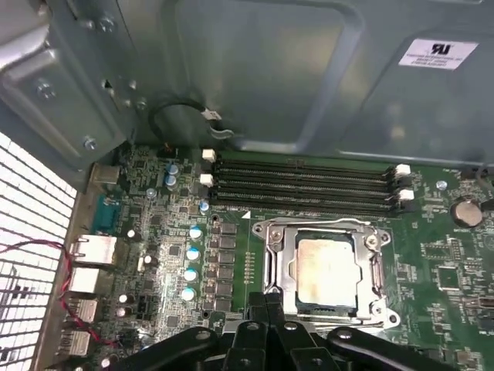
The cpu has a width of 45 millimeters.
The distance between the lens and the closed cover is 212 millimeters.
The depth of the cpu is 209 millimeters.
